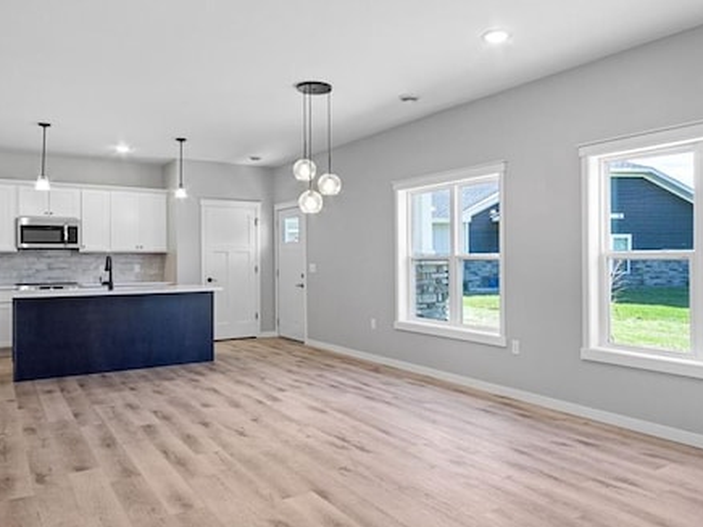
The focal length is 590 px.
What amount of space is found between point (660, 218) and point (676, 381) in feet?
3.64

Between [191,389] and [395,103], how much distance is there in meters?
3.26

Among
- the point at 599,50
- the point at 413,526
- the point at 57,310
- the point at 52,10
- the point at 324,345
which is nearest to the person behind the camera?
the point at 413,526

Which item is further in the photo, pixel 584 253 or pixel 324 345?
pixel 324 345

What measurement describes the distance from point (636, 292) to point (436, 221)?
7.57ft

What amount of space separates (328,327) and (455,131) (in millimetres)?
3312

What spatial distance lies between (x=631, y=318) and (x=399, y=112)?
290 centimetres

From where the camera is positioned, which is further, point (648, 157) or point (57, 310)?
point (57, 310)

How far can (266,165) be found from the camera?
9046 mm

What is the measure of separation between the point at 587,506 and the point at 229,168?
7.22 meters

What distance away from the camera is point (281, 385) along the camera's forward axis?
18.3ft

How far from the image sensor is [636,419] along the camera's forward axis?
4.05 metres

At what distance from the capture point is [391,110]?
5761mm

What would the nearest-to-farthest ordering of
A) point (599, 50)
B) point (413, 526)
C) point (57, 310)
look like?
point (413, 526)
point (599, 50)
point (57, 310)

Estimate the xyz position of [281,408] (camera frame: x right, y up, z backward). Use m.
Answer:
(-0.56, -1.16, -4.74)

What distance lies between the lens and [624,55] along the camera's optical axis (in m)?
4.11

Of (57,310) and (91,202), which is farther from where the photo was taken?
(91,202)

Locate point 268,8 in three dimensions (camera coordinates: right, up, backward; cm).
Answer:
(-48, 149, -346)

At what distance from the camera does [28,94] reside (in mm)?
5176

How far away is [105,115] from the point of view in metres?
5.93

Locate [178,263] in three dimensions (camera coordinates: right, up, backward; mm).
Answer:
(-2448, 0, -8418)

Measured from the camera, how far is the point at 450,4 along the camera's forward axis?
11.1 feet

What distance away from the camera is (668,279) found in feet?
13.3
